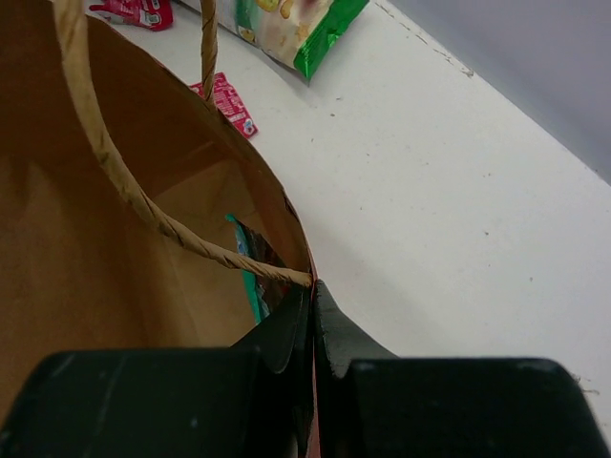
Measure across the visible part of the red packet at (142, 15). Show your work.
Physical size ~ 8.7 cm
Edge pixels: (100, 15), (172, 15)
Size in pixels = 172 - 100 = 72 px
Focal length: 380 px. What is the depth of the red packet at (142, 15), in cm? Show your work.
Depth = focal length * physical size / size in pixels = 380 * 8.7 / 72 = 45.9 cm
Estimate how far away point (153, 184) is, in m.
0.388
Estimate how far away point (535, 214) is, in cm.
48.0
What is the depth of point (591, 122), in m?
0.511
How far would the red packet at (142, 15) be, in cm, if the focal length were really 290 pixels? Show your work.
Depth = focal length * physical size / size in pixels = 290 * 8.7 / 72 = 35.0 cm
